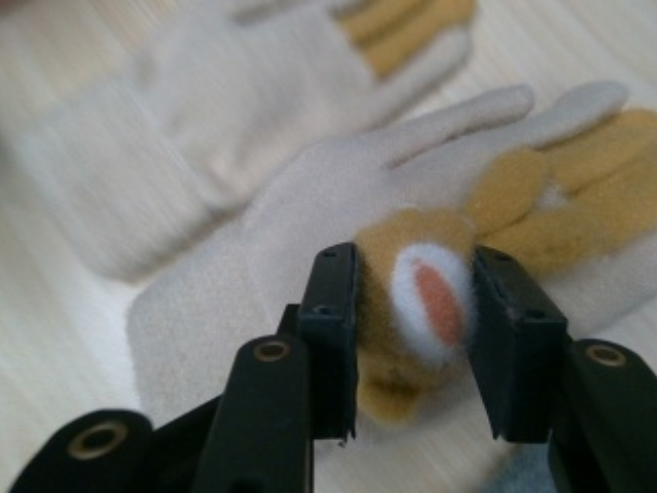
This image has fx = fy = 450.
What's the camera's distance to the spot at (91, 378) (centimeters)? Around 18.7 centimeters.
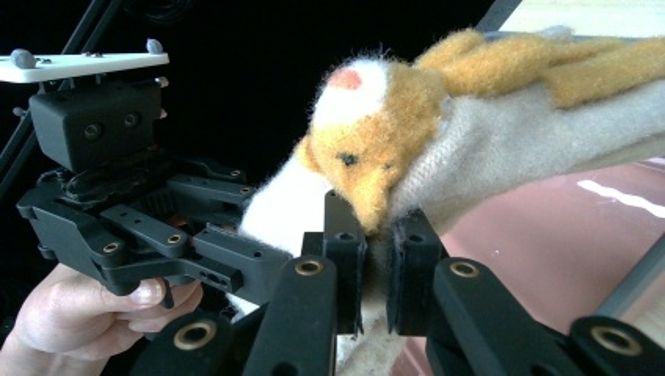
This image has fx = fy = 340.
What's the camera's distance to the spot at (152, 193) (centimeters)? Around 17.6 centimeters.
